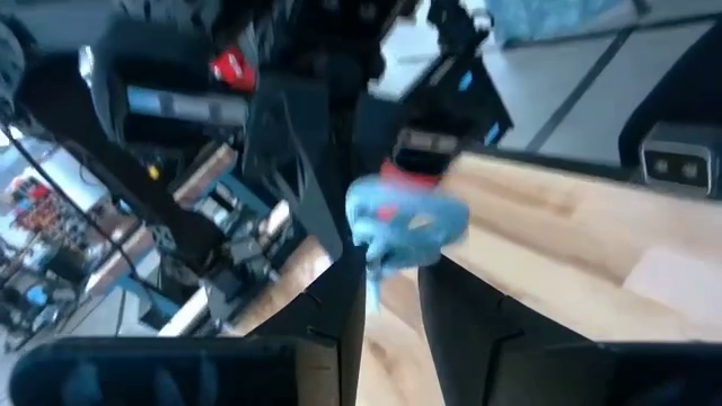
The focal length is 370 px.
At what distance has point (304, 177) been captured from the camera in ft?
0.55

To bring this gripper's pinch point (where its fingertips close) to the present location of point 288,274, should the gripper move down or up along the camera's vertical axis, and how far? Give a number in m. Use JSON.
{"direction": "down", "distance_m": 0.090}

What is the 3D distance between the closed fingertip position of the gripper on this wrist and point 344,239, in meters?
0.04

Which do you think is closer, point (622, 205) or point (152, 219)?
point (622, 205)

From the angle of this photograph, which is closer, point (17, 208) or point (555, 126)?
point (555, 126)

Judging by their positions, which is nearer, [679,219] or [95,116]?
[679,219]

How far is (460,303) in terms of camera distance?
72 millimetres

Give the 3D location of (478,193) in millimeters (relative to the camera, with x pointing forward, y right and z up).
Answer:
(443, 140, 15)

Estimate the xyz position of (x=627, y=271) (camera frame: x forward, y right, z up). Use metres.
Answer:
(0.284, 0.208, -0.051)

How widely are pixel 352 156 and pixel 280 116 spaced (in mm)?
37

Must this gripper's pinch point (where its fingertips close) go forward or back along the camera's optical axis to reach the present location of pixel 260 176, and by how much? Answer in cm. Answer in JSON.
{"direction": "forward", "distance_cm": 7.5}

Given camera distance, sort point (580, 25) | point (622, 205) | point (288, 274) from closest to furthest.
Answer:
point (622, 205) < point (288, 274) < point (580, 25)

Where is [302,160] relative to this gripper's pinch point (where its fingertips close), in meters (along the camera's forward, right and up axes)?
(0.050, -0.037, 0.039)

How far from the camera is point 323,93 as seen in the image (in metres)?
0.16

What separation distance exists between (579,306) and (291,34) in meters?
0.29

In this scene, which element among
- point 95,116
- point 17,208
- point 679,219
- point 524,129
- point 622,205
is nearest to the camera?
point 679,219

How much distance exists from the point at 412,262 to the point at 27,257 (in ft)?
20.21

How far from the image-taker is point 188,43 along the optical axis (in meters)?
0.15

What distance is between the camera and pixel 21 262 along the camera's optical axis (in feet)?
14.75

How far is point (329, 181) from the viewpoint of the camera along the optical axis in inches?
6.03

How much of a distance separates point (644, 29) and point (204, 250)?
2.26 metres

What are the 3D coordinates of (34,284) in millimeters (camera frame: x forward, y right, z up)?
(4556, -4152, -994)

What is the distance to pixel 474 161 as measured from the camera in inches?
19.27

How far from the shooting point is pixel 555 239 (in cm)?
34.0

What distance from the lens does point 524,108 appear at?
6.459ft

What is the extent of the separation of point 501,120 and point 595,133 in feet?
3.51

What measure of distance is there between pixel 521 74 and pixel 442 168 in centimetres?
230.5
